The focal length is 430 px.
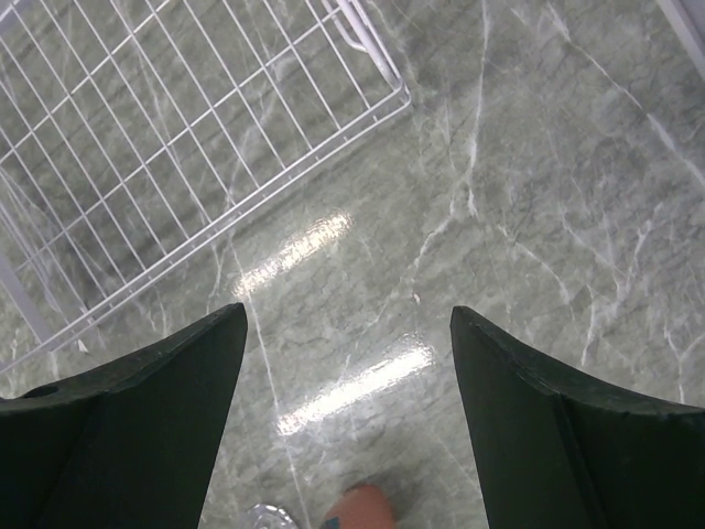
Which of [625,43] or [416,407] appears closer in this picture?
[625,43]

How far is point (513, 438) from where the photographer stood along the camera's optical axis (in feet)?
0.293

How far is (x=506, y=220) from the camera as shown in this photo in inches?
13.73

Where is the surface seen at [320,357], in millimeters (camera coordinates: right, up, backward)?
(-38, -89, -406)

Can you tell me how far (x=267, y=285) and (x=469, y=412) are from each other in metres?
0.304

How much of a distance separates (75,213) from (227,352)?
39.6 centimetres

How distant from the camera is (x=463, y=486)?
1.314 ft

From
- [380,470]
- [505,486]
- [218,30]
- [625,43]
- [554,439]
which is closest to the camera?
[554,439]

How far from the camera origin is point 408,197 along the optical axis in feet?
1.186

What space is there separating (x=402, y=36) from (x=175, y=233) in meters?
0.269

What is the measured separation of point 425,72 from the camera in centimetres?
34.0

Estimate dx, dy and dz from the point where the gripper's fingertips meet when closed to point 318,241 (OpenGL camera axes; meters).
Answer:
(-0.032, 0.037, -0.236)

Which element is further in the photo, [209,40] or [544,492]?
[209,40]

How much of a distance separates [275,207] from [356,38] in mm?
156

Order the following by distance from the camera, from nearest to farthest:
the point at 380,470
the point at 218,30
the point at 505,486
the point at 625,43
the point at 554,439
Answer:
the point at 554,439, the point at 505,486, the point at 625,43, the point at 218,30, the point at 380,470

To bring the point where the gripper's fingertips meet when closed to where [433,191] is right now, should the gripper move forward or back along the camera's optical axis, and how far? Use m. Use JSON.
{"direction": "forward", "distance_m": 0.207}

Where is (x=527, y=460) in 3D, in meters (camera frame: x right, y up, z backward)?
(0.032, -0.038, -0.083)

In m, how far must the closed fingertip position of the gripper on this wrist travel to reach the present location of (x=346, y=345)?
0.255

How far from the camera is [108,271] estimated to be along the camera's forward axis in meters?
0.438

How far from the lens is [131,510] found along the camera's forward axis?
0.081m

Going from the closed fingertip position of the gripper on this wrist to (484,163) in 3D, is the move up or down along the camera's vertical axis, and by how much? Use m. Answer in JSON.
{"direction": "up", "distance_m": 0.097}

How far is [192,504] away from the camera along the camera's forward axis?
0.351ft

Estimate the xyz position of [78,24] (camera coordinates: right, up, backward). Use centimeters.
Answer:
(-25.9, 21.8, -39.4)

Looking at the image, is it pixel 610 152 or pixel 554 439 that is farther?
pixel 610 152

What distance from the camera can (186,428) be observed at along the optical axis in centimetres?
10.3

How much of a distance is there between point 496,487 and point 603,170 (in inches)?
11.76

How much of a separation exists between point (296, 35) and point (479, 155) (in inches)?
7.09
